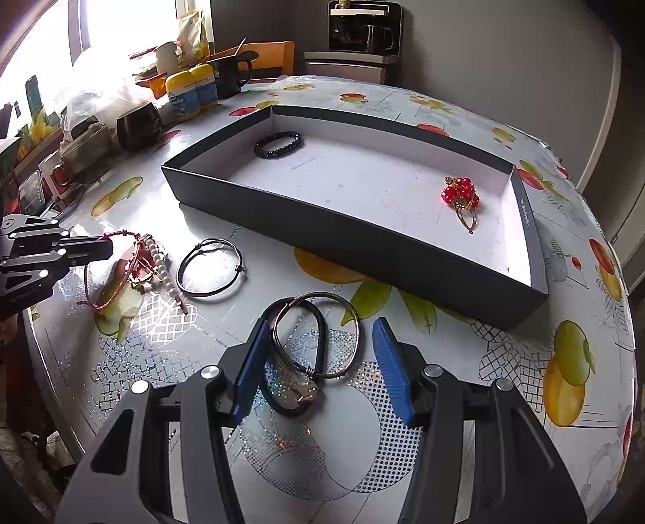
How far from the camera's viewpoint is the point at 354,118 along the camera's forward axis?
23.3 cm

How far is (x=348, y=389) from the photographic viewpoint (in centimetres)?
10.7

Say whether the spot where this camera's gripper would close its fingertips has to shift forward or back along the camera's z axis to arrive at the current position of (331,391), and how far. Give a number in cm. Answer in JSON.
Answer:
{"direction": "back", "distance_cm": 2.3}

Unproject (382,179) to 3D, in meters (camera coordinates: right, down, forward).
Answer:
(0.057, -0.077, 0.210)

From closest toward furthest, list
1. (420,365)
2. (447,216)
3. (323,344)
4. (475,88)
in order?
(420,365), (323,344), (447,216), (475,88)

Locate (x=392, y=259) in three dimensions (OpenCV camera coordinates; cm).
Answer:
(3.8, -0.3, 12.6)

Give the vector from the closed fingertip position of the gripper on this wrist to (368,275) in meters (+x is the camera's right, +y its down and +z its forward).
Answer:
(0.028, -0.030, 0.017)

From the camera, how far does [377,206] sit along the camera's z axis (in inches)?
7.25

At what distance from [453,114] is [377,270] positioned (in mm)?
477

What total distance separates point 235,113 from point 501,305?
0.479 meters

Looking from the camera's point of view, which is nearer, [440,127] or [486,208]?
[486,208]

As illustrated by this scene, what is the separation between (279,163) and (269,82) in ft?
1.832

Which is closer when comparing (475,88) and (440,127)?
(440,127)

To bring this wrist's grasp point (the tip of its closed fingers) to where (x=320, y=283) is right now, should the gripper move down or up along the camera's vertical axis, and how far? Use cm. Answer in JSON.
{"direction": "up", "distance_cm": 2.6}

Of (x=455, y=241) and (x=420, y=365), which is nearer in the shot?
(x=420, y=365)

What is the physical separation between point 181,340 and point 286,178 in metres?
0.160

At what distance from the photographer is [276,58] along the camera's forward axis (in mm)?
598

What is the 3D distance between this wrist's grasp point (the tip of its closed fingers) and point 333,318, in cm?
1.0

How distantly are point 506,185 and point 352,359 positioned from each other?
229 mm

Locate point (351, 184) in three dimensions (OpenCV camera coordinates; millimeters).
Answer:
(27, -69, 204)

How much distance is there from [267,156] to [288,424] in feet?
0.783

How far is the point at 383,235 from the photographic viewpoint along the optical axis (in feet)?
0.381

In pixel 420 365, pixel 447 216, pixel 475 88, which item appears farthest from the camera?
pixel 475 88

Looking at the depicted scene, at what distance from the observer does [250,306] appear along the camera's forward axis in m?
0.136

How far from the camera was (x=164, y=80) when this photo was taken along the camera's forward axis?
409 millimetres

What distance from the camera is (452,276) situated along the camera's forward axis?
112 mm

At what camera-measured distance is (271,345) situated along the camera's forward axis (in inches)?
4.74
